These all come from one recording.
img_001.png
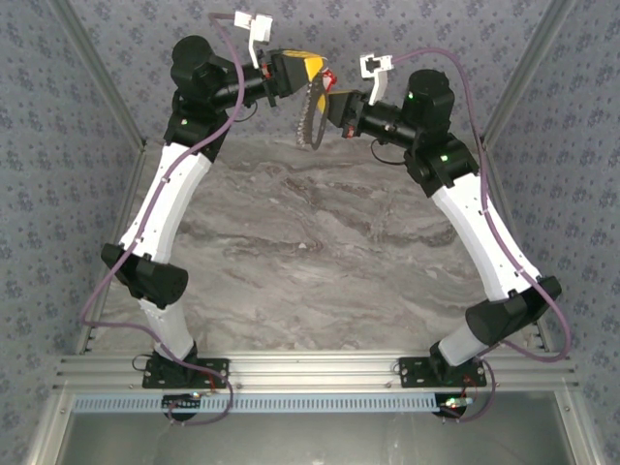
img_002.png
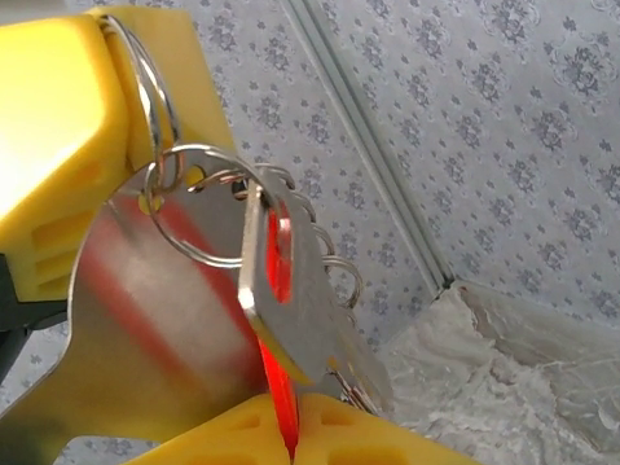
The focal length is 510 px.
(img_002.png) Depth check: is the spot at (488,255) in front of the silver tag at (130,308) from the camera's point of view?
nope
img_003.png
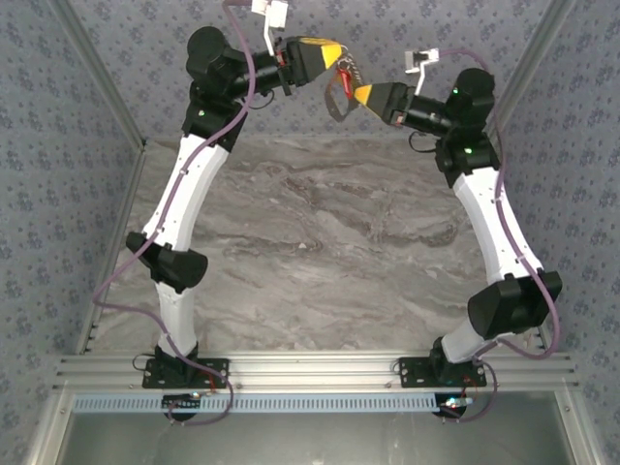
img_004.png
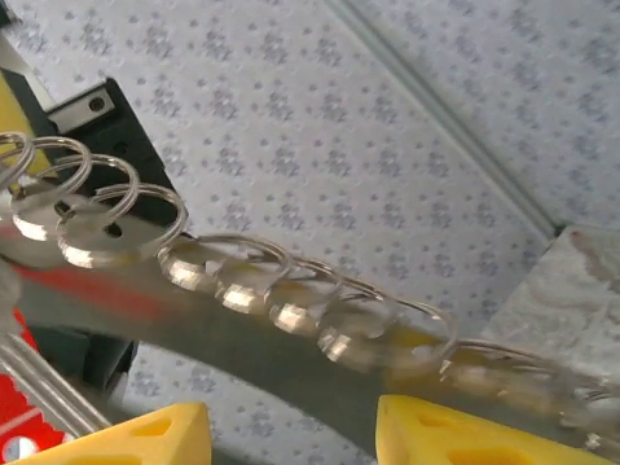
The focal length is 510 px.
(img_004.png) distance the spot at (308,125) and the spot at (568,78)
~36.6 cm
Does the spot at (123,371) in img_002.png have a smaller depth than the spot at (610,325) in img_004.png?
yep
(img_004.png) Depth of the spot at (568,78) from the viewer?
~59.3 cm
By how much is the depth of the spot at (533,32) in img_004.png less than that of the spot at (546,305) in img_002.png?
18.6 cm
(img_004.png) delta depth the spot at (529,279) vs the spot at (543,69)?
~22.7 cm
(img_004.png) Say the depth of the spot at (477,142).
~85.2 cm
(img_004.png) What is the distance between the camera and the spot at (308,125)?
~80.1 cm
